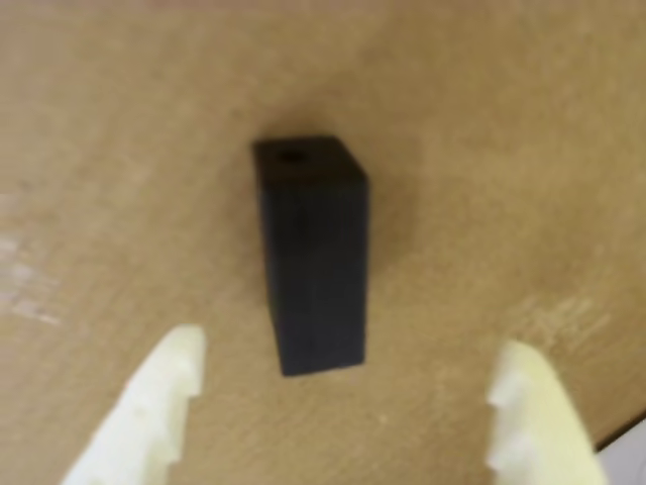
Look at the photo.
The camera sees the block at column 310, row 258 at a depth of 14 centimetres.
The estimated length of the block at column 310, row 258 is 4 centimetres.
